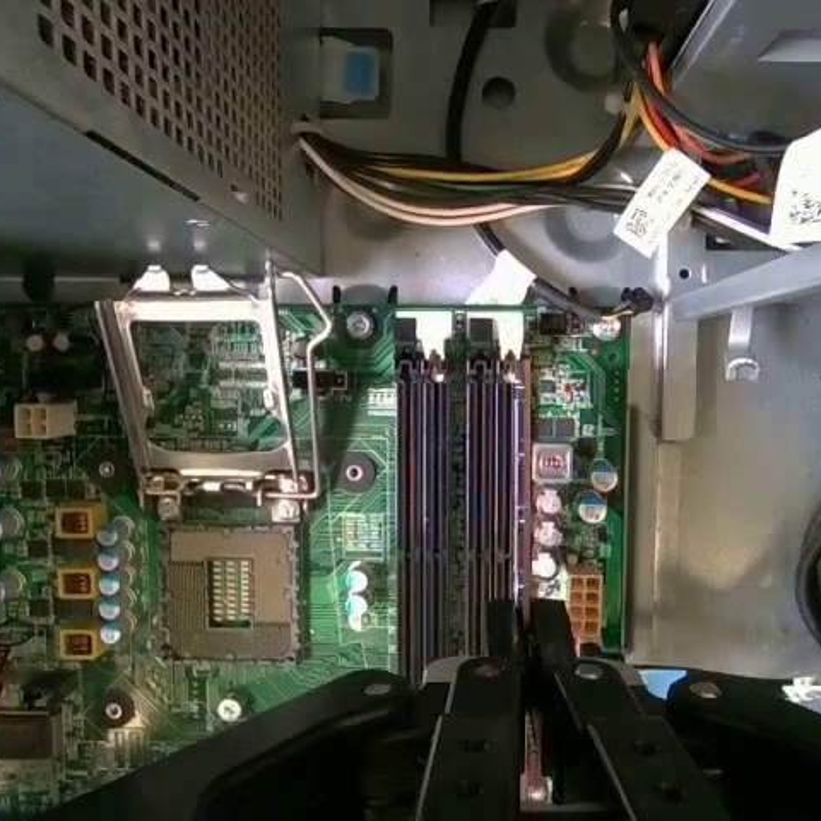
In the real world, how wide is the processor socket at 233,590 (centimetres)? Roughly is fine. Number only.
4
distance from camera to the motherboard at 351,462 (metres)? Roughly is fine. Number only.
0.20
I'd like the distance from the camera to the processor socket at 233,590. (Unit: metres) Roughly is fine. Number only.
0.20
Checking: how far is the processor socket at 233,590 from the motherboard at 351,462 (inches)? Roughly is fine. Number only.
2
